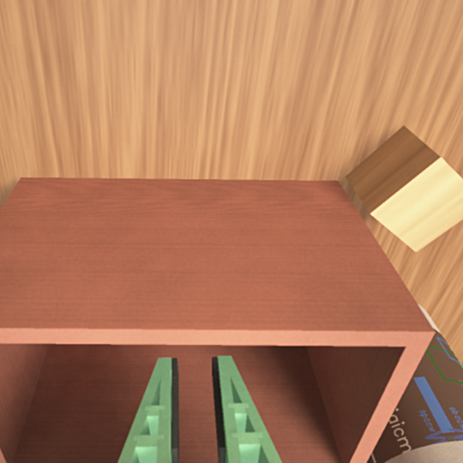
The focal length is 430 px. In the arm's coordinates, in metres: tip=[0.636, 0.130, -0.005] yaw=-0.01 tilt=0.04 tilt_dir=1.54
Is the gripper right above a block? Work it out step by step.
Block: pixel (412, 189)
Going straight down, the gripper lands at: (190, 240)
Gap right in the picture ≈ 0.071 m
Gap up in the picture ≈ 0.033 m
Picture right, in the arm's axes = (cos(yaw), sin(yaw)) = (cos(-0.01), sin(-0.01)) = (1.000, -0.010)
Picture up, in the arm's axes = (-sin(yaw), cos(yaw)) = (0.010, 1.000)
Move = gap right × picture right + gap up × picture up = 0.071 × (1.000, -0.010) + 0.033 × (0.010, 1.000) = (0.071, 0.032) m
Goal = tip + move = (0.636, 0.130) + (0.071, 0.032) = (0.707, 0.162) m
Distance to move = √(0.071² + 0.032²) = 0.078 m
Lined up (within 0.02 m)? 0.078 ≥ 0.02, so no
